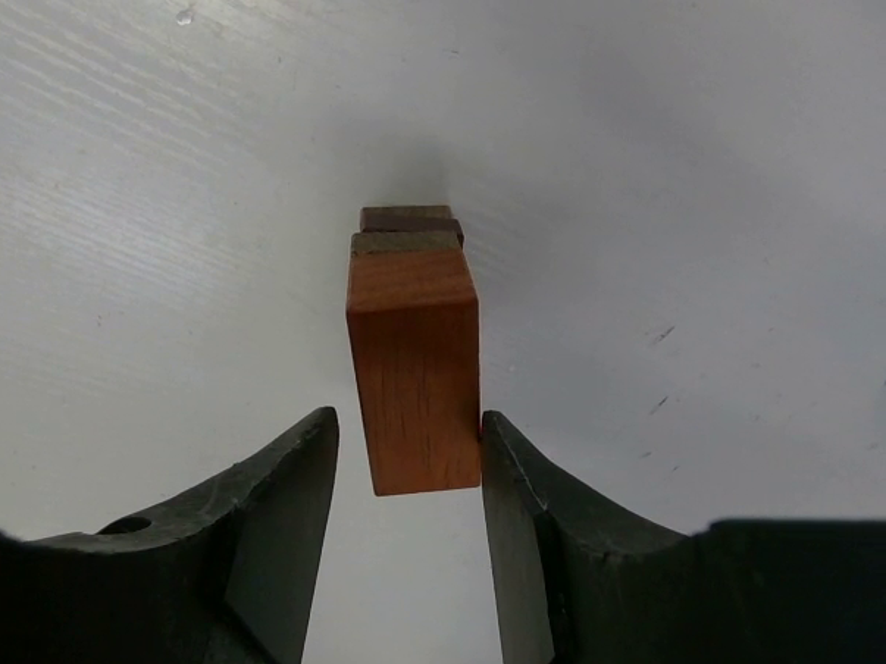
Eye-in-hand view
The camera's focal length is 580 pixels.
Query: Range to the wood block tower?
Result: 13.7 cm
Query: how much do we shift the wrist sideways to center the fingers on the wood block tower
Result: 0.2 cm to the right
